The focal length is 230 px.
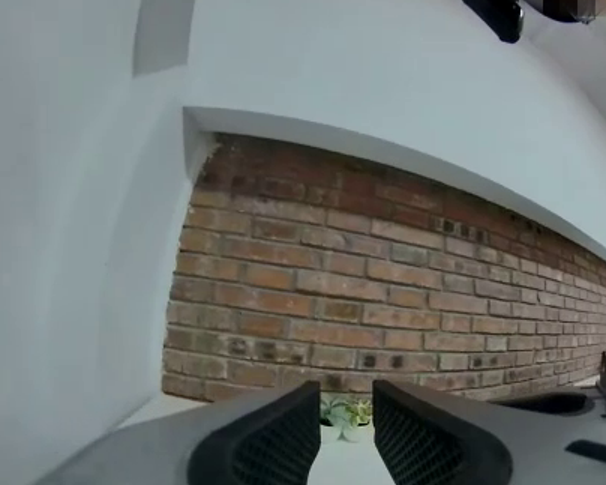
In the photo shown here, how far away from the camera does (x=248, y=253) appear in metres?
0.560

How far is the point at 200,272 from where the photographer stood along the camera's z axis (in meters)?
0.542

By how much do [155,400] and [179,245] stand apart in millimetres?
372

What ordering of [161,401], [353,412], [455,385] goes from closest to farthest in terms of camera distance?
[353,412], [161,401], [455,385]

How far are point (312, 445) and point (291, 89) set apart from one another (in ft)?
2.037

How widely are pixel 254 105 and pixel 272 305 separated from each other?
0.460 metres

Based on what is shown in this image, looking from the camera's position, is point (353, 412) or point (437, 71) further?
point (437, 71)

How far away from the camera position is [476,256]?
592 millimetres

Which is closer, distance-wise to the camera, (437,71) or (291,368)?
(291,368)

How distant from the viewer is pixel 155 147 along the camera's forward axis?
1.411 feet

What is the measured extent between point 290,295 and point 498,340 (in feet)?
2.280

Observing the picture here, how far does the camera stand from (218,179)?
1.991ft

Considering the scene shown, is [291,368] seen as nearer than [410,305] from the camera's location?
Yes

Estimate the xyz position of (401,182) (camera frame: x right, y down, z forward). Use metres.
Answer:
(0.290, -0.189, 0.634)

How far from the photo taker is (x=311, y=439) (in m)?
0.086

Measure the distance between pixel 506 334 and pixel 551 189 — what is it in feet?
1.815

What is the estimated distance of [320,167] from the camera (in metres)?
0.629

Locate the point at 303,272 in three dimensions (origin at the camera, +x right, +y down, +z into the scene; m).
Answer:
(0.001, 0.073, 0.554)

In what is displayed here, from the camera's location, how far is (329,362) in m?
0.498

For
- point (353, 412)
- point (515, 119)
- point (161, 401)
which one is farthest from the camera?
point (515, 119)

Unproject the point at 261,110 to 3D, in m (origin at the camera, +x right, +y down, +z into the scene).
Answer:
(-0.099, -0.295, 0.484)

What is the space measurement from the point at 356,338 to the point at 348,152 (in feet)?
1.582

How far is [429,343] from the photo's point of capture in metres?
0.518
